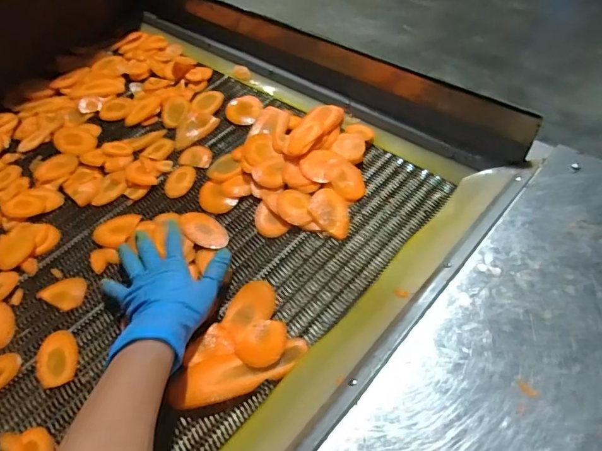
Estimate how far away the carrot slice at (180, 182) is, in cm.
61.7
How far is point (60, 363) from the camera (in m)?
0.465
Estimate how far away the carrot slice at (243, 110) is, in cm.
70.4
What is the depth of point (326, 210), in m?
0.547
